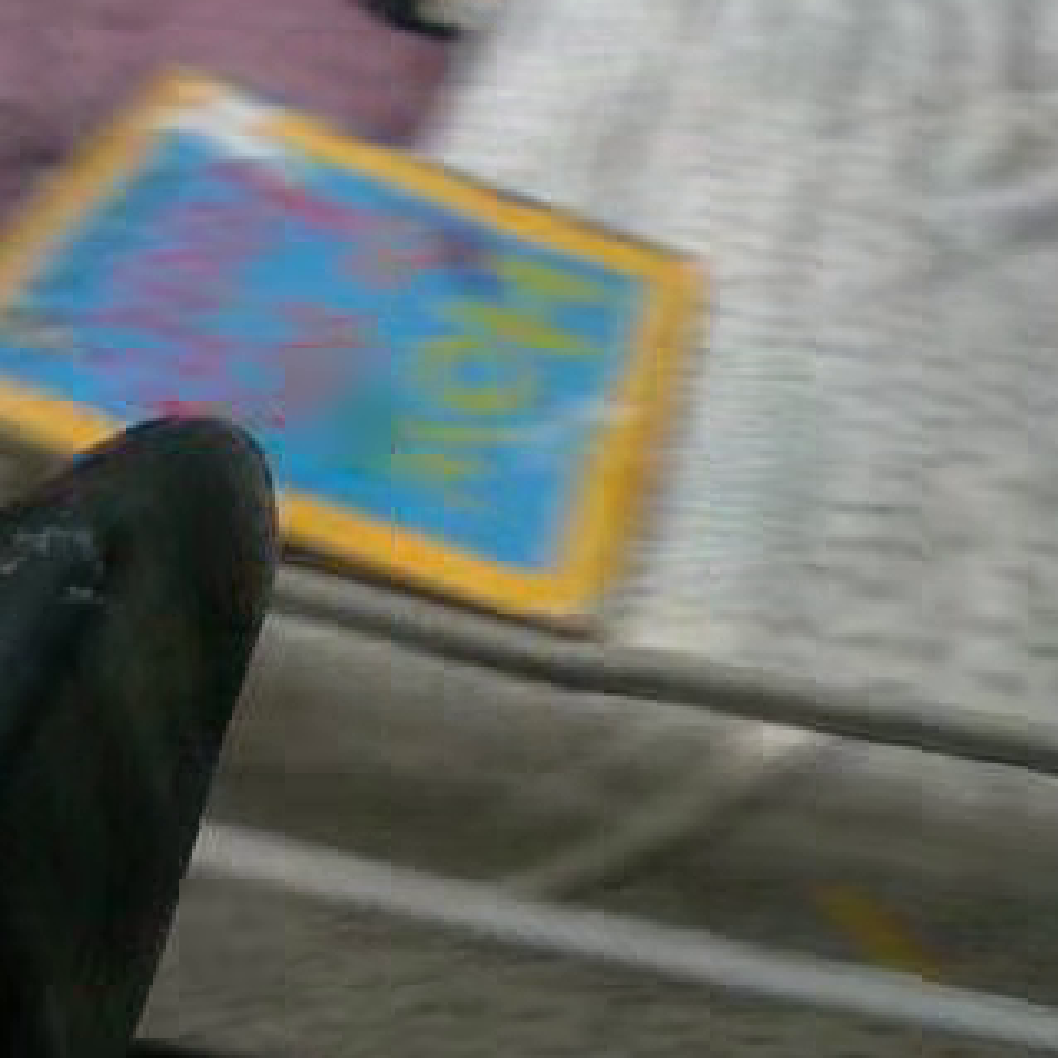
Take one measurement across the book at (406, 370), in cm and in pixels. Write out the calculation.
Real size ≈ 19.6 cm
Endpoints: (8, 219), (653, 464)
Size in the image = √((653 − 8)² + (464 − 219)²) = 690 px
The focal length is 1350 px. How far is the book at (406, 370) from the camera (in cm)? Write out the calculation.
Distance = focal length × real size ÷ size in the image = 1350 × 19.6 ÷ 690 = 38.3 cm
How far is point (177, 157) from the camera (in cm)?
42.0
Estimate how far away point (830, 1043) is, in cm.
36.1
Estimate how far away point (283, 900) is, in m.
0.357
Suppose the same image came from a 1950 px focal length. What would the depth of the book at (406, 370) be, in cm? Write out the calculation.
Distance = focal length × real size ÷ size in the image = 1950 × 19.6 ÷ 690 = 55.4 cm
